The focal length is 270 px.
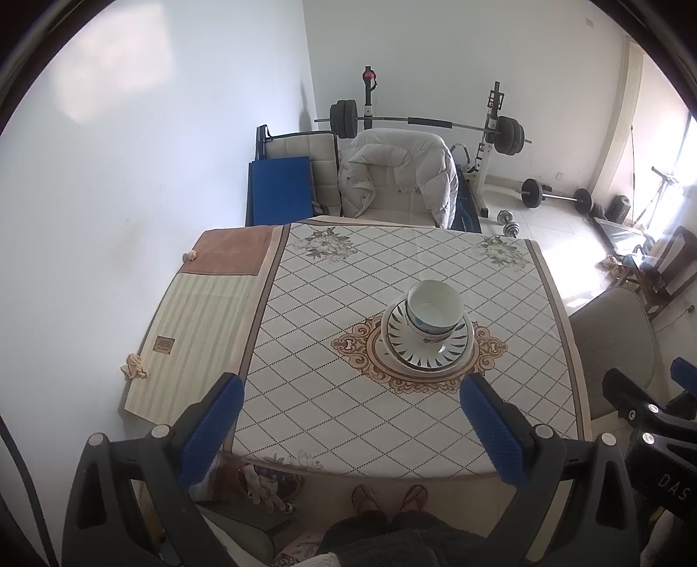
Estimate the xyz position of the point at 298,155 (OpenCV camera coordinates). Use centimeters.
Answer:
(-26.7, -72.7, 121.6)

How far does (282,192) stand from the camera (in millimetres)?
1201

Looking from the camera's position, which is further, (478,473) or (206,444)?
(478,473)

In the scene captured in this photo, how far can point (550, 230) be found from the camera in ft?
6.101

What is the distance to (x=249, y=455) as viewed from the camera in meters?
0.452

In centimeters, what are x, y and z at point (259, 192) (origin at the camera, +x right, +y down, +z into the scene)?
(-44.3, -51.1, 118.2)

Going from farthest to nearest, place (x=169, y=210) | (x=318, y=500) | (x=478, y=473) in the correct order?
(x=318, y=500), (x=169, y=210), (x=478, y=473)

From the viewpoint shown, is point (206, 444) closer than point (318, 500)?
Yes

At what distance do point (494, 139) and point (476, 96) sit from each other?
45.5cm

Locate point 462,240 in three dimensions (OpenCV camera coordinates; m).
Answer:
(0.350, -0.176, 0.770)

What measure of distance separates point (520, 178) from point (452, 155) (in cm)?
83.3

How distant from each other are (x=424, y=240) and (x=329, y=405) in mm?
542

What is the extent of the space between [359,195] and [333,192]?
164mm

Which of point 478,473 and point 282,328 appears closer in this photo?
point 478,473

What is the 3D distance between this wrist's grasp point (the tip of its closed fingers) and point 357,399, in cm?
42.8

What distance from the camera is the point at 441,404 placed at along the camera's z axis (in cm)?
49.9

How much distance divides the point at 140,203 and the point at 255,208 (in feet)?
2.219

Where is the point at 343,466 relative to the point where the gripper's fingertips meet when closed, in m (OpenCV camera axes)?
(-0.014, 0.289, 0.310)

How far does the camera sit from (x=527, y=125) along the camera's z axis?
1.675 meters

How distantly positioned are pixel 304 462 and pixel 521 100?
2800mm

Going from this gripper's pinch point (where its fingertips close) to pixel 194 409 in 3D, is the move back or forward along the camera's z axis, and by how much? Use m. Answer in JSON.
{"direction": "back", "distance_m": 0.049}

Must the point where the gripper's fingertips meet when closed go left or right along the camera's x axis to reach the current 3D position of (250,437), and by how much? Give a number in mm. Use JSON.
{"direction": "left", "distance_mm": 210}

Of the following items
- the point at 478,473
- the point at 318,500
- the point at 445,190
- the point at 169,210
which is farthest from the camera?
the point at 445,190

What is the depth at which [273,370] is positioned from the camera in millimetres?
567

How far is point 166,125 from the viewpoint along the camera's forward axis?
1.825 feet

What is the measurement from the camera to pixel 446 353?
0.538 meters

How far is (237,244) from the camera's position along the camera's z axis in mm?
823
